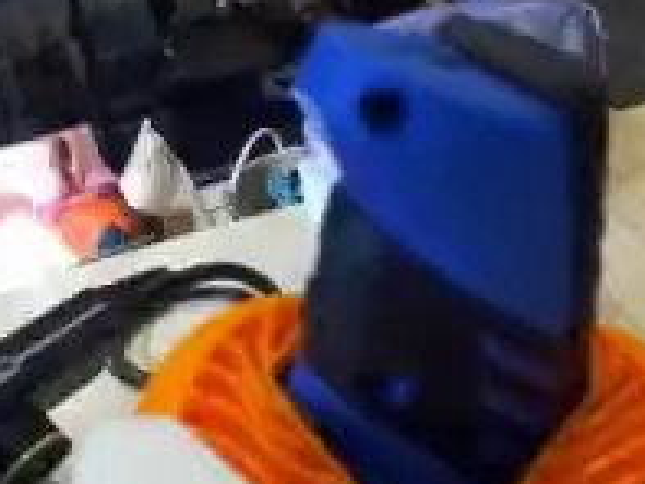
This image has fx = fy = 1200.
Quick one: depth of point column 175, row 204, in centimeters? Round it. 103 cm
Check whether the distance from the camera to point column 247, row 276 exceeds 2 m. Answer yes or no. no
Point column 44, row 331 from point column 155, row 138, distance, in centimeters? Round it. 83 cm
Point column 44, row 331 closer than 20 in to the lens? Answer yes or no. yes
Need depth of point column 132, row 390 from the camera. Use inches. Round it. 31 in
